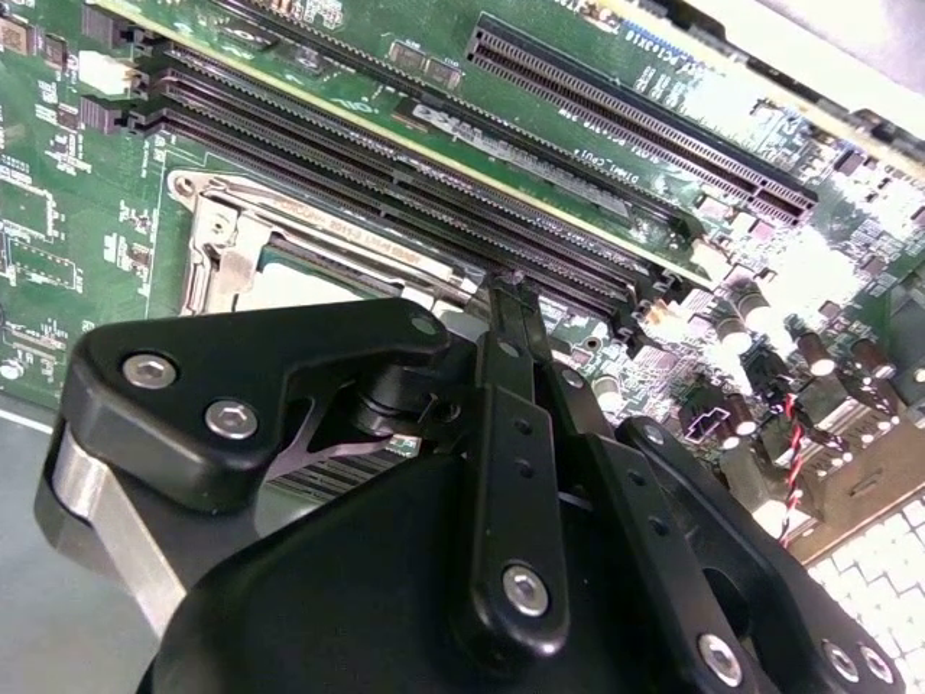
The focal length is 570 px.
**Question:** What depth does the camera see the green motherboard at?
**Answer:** Roughly 14.5 centimetres

